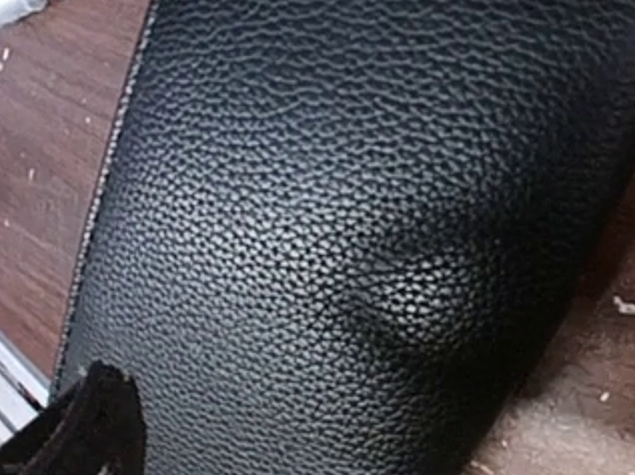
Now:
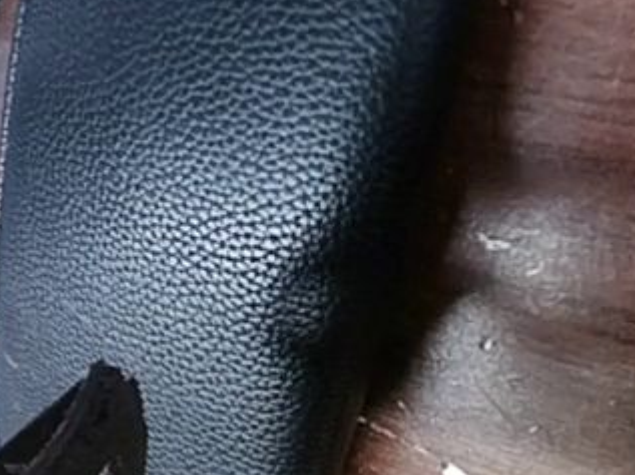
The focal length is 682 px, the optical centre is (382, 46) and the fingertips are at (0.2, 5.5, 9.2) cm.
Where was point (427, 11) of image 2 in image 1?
[634, 104]
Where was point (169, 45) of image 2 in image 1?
[346, 93]
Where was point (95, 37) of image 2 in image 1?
[249, 69]
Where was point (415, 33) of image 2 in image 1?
[621, 124]
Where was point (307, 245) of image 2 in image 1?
[480, 311]
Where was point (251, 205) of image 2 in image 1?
[425, 265]
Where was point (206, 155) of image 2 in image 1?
[378, 209]
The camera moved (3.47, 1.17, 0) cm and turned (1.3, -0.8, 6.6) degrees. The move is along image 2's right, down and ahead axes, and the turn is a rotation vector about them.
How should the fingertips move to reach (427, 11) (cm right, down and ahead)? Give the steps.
Same point in image 1: (634, 104)
Lens distortion: noticeable, but triangulation still works here
Without the rotation = (634, 104) rotated by (-1.3, 0.8, -6.6) degrees = (651, 90)
Parallax in x = 651 - 427 = 224 px
Pixels from centre = 651 - 382 = 269 px
Depth = (focal length × move right - pixels from centre × move ahead) / parallax = (682 × 3.47 - 269 × 0) / 224 = (2366.54 - 0) / 224 = 2366.54 / 224 = 10.6 cm
Right of the camera = (x - centre x) × depth / focal length = (427 - 382) × 10.6 / 682 = 0.7 cm
Down from the camera = (y - centre y) × depth / focal length = (11 - 46) × 10.6 / 682 = -0.5 cm
From the fingertips = (right, down, depth) - fingertips = (0.7, -0.5, 10.6) - (0.2, 5.5, 9.2) = (0.5, -6.0, 1.4) cm
Between the fingers? no
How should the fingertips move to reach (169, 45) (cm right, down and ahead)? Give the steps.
Same point in image 1: (346, 93)
Lens distortion: small
Without the rotation = (346, 93) rotated by (-1.3, 0.8, -6.6) degrees = (362, 112)
Parallax in x = 362 - 169 = 193 px
Pixels from centre = 362 - 382 = -20 px
Depth = (focal length × move right - pixels from centre × move ahead) / parallax = (682 × 3.47 - (-20) × 0) / 193 = (2366.54 - 0) / 193 = 2366.54 / 193 = 12.3 cm
Right of the camera ≈ -4.0 cm
Down from the camera ≈ 0.0 cm
From the fingertips = (right, down, depth) - fingertips = (-4.0, 0.0, 12.3) - (0.2, 5.5, 9.2) = (-4.2, -5.5, 3.1) cm
Between the fingers? no
